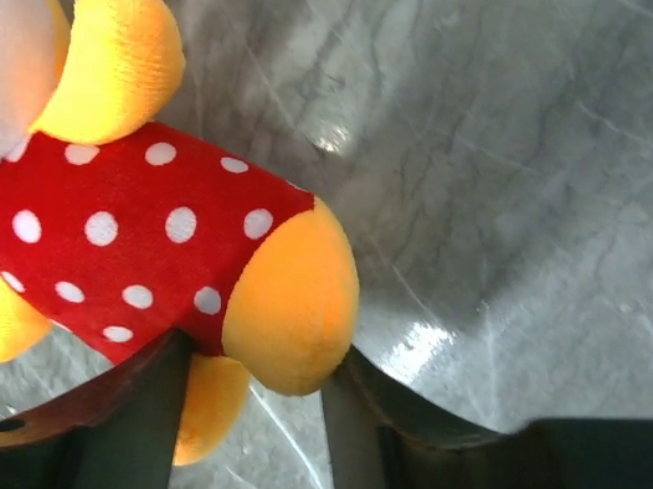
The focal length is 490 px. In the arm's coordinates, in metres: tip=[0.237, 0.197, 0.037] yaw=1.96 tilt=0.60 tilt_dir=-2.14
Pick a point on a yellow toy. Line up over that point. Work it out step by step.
Yellow toy: pixel (16, 152)
Spot straight below the gripper: (253, 339)
Error right in the picture ≈ -0.050 m
Error up in the picture ≈ 0.057 m
Picture right, in the arm's axes = (cos(yaw), sin(yaw)) = (cos(1.96), sin(1.96)) = (-0.379, 0.925)
Picture up, in the arm's axes = (-sin(yaw), cos(yaw)) = (-0.925, -0.379)
Move = error right × picture right + error up × picture up = -0.050 × (-0.379, 0.925) + 0.057 × (-0.925, -0.379) = (-0.034, -0.068) m
Goal = tip + move = (0.237, 0.197) + (-0.034, -0.068) = (0.203, 0.129) m
Length of the move = √((-0.034)² + (-0.068)²) = 0.076 m
Lined up before moving (within 0.02 m)? 0.076 ≥ 0.02, so no
